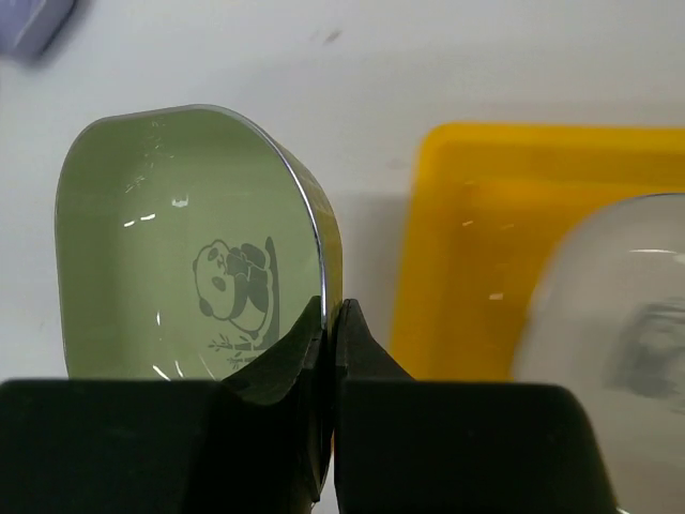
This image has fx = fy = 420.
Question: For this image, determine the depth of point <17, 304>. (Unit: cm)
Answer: 43.4 cm

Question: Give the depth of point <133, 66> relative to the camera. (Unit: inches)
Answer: 16.0 in

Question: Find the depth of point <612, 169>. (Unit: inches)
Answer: 8.6 in

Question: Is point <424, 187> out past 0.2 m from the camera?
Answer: Yes

